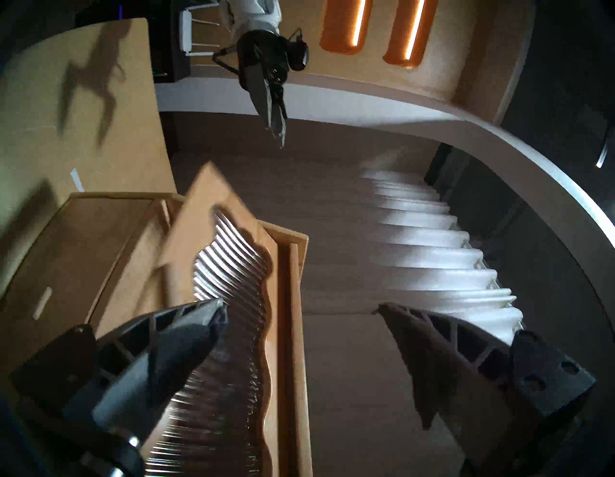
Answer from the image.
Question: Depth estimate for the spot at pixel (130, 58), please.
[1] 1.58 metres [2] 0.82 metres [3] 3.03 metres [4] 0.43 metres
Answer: [4]

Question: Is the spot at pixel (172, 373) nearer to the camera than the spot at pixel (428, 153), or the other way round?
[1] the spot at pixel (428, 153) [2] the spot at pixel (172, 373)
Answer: [2]

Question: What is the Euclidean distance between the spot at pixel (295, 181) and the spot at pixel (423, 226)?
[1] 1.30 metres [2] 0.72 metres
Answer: [1]

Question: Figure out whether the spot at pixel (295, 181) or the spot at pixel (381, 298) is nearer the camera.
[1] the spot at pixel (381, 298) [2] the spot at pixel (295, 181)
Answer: [1]

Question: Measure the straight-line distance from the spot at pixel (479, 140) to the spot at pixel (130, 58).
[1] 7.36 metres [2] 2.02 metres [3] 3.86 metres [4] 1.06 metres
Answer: [2]

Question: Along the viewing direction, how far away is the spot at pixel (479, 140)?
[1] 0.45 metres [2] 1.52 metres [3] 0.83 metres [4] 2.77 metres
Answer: [2]

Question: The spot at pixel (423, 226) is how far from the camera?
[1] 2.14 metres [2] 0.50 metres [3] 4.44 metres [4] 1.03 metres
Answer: [1]

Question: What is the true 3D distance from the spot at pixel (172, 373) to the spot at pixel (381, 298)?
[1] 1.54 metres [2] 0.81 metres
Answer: [1]

